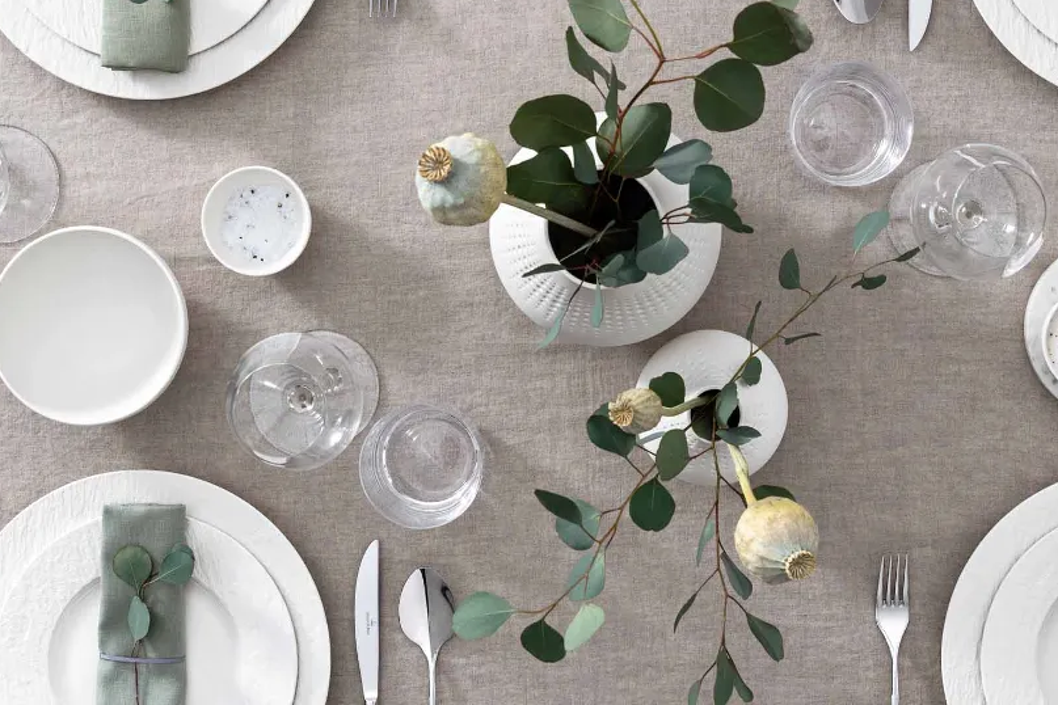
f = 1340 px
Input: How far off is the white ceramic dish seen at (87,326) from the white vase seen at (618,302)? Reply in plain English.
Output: I'd say 0.407 m.
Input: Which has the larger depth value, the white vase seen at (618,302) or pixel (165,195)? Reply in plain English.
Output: The farther one is pixel (165,195).
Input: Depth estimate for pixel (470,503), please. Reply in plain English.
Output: The depth is 0.971 m.
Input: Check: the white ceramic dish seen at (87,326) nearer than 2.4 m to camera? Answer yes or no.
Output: yes
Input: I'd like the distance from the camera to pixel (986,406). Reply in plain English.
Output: It's roughly 0.998 m from the lens.
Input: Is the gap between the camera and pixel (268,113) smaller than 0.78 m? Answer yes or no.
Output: no
